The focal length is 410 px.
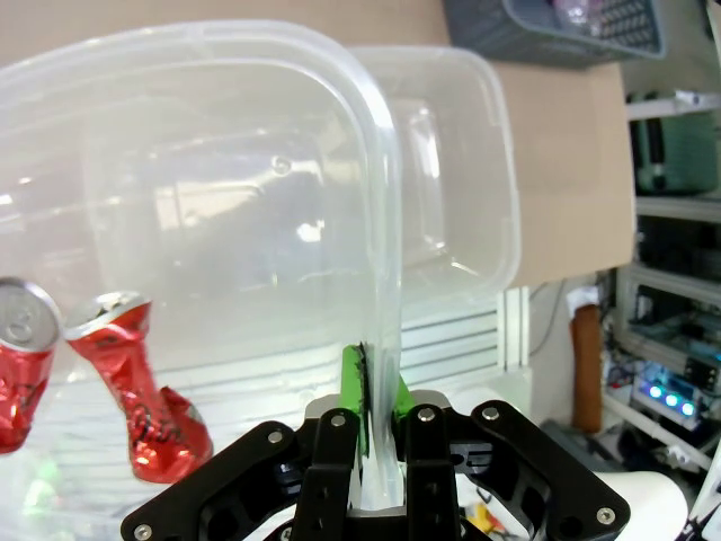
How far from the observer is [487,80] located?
29.0 cm

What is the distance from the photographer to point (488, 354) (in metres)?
0.62

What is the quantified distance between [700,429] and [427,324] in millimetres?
1746

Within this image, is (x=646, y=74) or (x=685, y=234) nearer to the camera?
(x=646, y=74)

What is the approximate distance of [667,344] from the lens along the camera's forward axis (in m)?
1.25

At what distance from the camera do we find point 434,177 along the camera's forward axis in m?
0.40

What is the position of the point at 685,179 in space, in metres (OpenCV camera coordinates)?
(1.288, -0.392, 1.224)

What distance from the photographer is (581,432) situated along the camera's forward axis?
5.464ft

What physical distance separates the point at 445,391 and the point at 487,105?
44.6 cm

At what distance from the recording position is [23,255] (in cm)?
30.6

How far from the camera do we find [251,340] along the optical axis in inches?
15.03

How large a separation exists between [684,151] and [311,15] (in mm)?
1609

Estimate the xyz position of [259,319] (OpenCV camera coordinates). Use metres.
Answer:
(-0.095, 0.038, 0.376)

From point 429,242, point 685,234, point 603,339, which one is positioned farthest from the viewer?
point 603,339

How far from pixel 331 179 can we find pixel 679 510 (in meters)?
0.48

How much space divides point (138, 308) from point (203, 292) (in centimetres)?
12.3

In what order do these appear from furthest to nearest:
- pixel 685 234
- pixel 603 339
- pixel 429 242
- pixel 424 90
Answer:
1. pixel 603 339
2. pixel 685 234
3. pixel 429 242
4. pixel 424 90

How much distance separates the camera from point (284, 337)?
38.8cm

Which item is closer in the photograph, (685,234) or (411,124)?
(411,124)

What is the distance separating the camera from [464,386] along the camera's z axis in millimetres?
621

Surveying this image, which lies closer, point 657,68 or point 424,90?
point 424,90

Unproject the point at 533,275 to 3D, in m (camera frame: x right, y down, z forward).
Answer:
(0.202, -0.004, 0.452)

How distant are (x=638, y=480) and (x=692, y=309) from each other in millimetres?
1697
